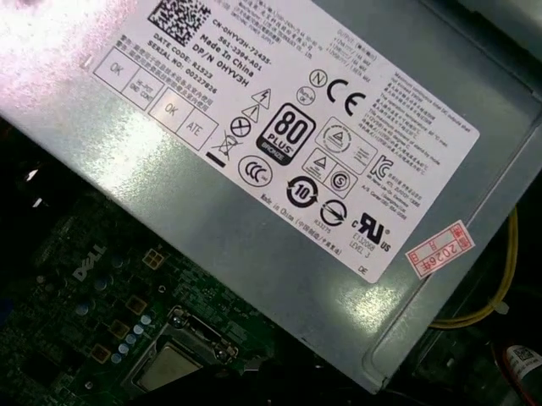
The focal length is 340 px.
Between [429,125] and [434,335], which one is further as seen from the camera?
[434,335]

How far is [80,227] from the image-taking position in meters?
0.210

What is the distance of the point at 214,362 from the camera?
0.689ft

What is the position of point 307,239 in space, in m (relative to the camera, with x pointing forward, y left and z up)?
(0.074, -0.008, -0.007)

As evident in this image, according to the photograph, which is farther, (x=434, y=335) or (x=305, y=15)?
(x=434, y=335)

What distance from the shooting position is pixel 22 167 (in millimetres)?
160

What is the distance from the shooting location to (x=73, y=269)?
0.689 ft

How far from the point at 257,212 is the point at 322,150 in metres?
0.020

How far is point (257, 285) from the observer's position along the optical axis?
0.074 metres

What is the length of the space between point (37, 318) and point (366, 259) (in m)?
0.222

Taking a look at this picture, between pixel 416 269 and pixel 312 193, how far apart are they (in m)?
0.029

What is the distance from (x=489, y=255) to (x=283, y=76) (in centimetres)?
22.5

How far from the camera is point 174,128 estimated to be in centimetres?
7.3

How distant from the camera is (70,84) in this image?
0.072 m

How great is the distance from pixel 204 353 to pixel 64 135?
6.90 inches

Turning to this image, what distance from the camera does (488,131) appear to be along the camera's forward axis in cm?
7.7

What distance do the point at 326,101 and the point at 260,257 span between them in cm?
3.8

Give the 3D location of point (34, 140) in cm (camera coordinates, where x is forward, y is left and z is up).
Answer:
(7.2, 5.2, 1.5)

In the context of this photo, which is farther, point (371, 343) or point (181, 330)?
point (181, 330)

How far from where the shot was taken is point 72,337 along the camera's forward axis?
209 millimetres

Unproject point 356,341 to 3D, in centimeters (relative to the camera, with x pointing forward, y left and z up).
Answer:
(7.5, -1.9, -3.0)
